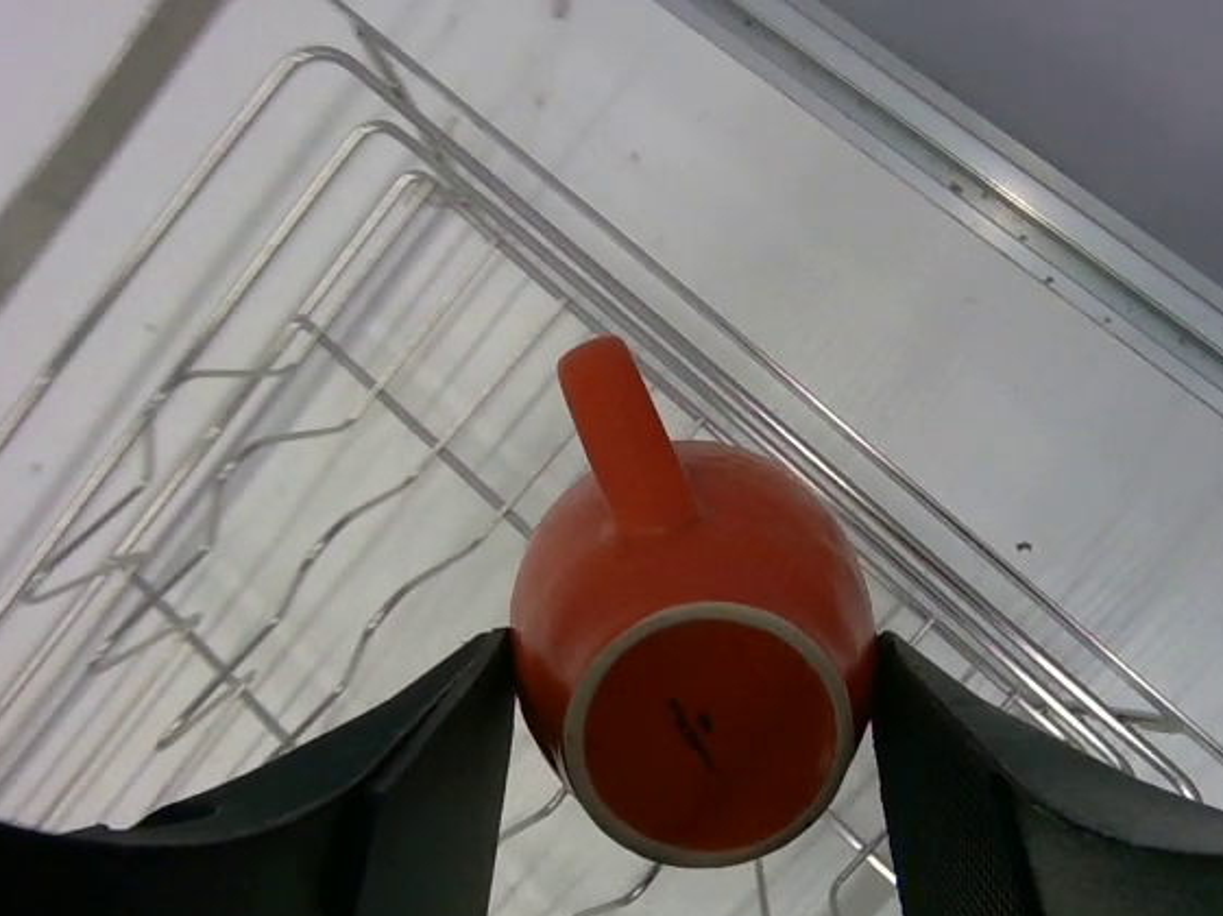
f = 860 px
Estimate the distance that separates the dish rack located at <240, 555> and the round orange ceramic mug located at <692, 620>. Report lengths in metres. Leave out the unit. 0.270
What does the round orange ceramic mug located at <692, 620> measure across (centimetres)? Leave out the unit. 5.4
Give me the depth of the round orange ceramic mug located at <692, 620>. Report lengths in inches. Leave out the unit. 4.2
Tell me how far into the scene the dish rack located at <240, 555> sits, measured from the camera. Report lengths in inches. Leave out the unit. 12.5
